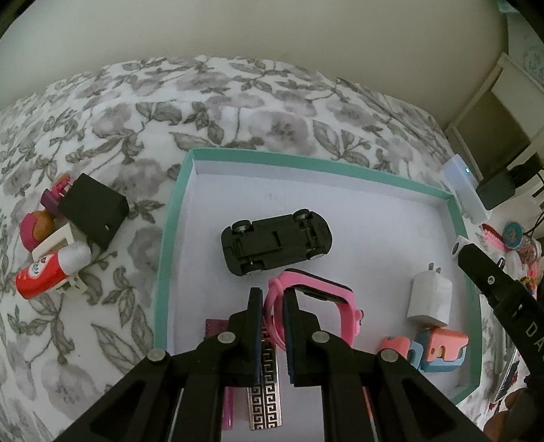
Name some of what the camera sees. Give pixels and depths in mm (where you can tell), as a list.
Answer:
- black box [94,209]: 126 mm
- white charger plug [430,297]: 143 mm
- red-and-white tube [50,271]
- patterned metal lighter [265,388]: 108 mm
- overturned black toy car [276,242]: 142 mm
- teal-rimmed white tray [176,191]: 144 mm

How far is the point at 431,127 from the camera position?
1.101ft

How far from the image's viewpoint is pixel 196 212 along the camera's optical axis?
0.551 ft

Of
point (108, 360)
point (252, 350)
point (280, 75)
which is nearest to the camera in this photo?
point (252, 350)

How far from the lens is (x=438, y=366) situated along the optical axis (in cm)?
12.3

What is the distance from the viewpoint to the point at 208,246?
158 millimetres

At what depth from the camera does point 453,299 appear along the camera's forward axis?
0.175 meters

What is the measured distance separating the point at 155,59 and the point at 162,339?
0.426 m

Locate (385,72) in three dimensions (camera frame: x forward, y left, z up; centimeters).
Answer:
(33.7, -22.6, 30.4)

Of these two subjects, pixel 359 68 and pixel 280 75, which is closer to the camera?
pixel 280 75

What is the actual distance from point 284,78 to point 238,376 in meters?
0.351

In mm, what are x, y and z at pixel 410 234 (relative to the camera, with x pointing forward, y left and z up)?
(198, -141, -11)

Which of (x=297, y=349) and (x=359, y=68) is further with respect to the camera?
(x=359, y=68)

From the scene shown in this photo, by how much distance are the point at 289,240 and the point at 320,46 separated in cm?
38.3

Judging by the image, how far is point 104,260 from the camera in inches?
5.51

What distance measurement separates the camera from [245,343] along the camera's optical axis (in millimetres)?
74

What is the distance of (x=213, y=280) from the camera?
148 millimetres

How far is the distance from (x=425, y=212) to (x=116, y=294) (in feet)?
1.026
